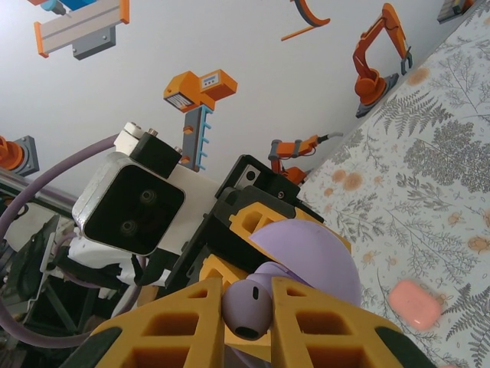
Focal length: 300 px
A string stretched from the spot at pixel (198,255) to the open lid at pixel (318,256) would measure 3.6 in.
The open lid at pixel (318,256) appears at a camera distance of 3.7 in.
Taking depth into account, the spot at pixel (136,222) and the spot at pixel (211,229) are 1.7 in apart.
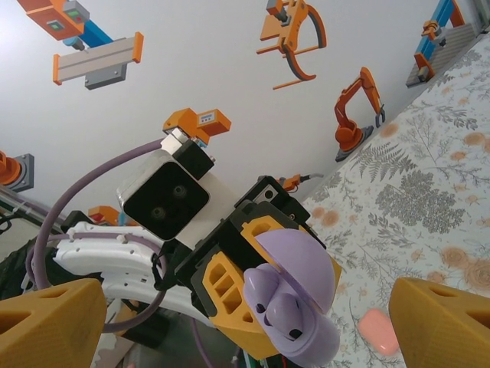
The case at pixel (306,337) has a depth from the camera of 4.2 in.
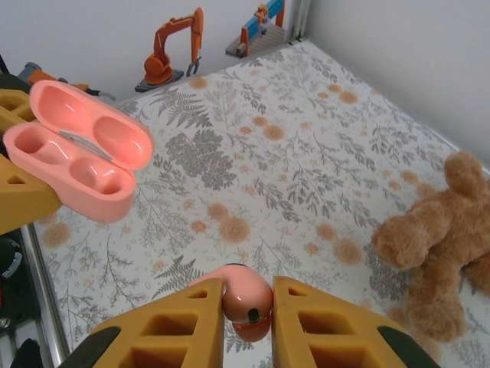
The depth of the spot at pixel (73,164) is 5.3 in.
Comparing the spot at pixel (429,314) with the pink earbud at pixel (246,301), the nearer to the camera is the pink earbud at pixel (246,301).
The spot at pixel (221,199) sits 19.6 in from the camera.
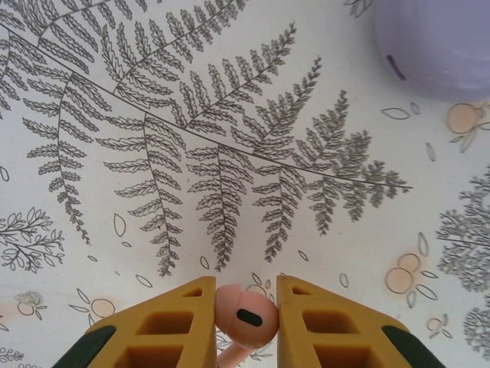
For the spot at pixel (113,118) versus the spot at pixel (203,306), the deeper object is the spot at pixel (113,118).
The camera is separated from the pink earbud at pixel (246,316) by 3.3 in.
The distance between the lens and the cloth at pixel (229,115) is 3.8 in.
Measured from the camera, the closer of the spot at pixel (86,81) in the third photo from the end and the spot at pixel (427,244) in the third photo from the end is the spot at pixel (427,244) in the third photo from the end.
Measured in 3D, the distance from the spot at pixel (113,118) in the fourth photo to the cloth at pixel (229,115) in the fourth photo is 1.4 in.
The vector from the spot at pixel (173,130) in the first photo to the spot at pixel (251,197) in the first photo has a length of 20.4 in.
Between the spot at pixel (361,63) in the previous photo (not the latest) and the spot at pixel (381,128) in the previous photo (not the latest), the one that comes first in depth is the spot at pixel (381,128) in the previous photo (not the latest).
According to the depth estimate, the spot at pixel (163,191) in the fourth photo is 4.0 in from the camera.
